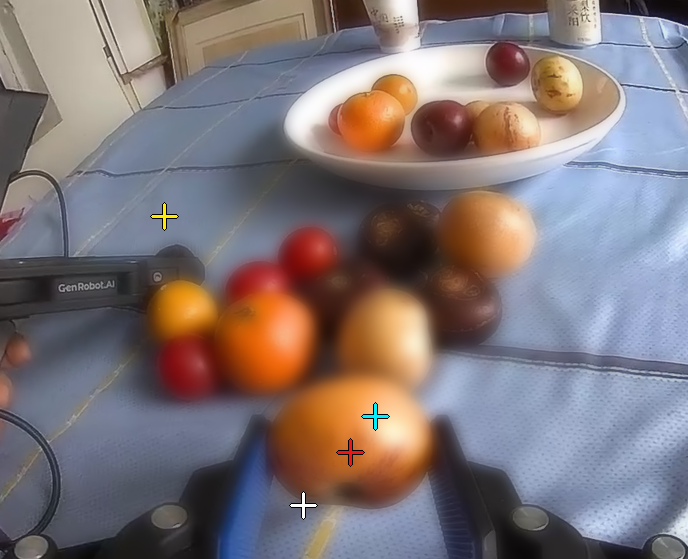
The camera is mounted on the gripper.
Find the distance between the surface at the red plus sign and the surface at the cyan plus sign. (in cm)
The distance is about 1.0 centimeters.

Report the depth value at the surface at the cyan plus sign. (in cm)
10.5 centimeters or so.

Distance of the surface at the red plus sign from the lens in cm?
That's 10.1 centimeters.

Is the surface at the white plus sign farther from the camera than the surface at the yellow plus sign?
No.

